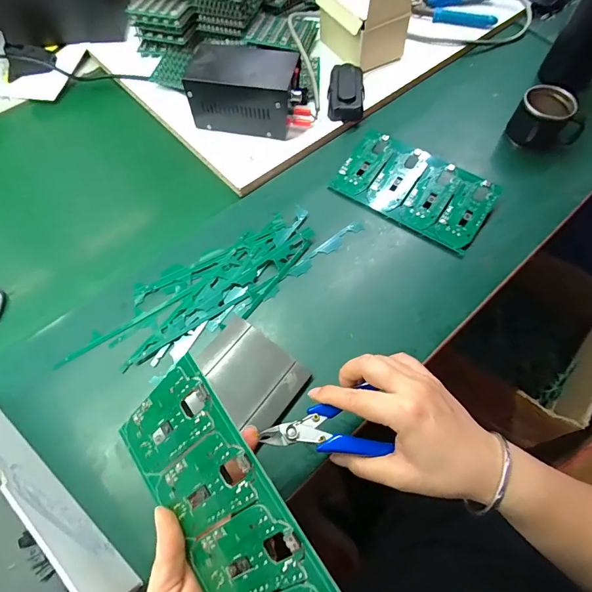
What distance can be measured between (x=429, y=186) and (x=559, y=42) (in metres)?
0.326

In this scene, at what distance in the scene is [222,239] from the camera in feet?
1.484

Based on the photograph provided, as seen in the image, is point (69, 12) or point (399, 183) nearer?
point (399, 183)

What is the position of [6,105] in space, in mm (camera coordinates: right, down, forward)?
(-455, -299, 591)

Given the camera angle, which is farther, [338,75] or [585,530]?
[338,75]

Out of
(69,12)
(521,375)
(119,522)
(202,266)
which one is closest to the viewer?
(119,522)

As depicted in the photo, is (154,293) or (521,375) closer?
(154,293)

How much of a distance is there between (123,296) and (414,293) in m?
0.327

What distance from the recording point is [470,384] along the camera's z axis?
843 mm

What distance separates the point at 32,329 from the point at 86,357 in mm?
72

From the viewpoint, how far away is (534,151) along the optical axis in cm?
51.6

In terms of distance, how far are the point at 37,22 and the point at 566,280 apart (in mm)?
1127

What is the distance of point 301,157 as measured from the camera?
1.658 ft

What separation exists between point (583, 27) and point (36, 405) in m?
0.805

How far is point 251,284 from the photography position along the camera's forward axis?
1.392 ft

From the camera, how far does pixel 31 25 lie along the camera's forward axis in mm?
632

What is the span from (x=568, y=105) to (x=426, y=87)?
0.202 metres

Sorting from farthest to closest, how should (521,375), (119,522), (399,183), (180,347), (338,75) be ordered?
(521,375) > (338,75) > (399,183) > (180,347) > (119,522)

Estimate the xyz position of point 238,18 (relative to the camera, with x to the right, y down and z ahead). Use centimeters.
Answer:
(-8.8, -42.5, 57.7)

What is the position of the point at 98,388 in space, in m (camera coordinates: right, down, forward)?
(-0.199, 0.093, 0.380)

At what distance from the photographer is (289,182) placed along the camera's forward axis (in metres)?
0.492

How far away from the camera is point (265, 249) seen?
0.447 meters

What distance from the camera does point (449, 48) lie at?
63.2cm
